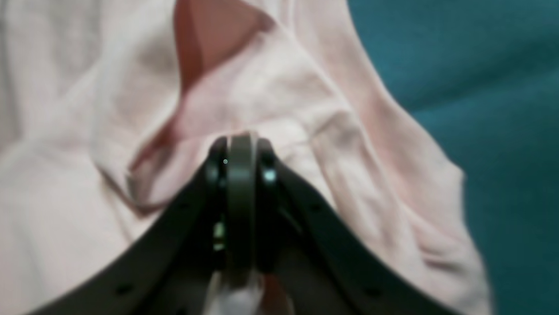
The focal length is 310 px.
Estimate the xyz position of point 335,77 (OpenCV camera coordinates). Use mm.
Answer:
(22, -31, 129)

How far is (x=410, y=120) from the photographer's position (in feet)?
0.386

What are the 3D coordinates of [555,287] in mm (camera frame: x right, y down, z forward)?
(84, 40, 101)

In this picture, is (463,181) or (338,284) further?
(463,181)

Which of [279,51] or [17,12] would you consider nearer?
[279,51]

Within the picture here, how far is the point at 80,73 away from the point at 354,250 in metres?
0.188

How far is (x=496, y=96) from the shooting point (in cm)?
11.3

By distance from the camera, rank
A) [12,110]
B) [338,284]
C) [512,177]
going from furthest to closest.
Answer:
[12,110], [512,177], [338,284]

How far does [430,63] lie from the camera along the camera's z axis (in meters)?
0.121

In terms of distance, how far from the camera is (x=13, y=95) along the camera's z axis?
0.197 metres

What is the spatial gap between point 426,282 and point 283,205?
0.188 feet

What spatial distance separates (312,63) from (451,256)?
8.5cm

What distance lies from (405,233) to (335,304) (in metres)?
0.057

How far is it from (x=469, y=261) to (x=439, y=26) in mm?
83

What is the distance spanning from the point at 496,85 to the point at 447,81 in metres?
0.015

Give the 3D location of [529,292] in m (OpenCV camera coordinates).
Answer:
(0.078, 0.042, 0.103)

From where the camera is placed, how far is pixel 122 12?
0.173 meters

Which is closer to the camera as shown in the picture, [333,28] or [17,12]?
[333,28]

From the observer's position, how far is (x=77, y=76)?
0.589 ft

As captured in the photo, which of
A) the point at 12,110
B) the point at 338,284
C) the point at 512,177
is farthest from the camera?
the point at 12,110

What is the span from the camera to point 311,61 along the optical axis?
0.129 metres

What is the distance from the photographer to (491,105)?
4.45 inches

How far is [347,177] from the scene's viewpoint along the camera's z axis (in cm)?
11.4
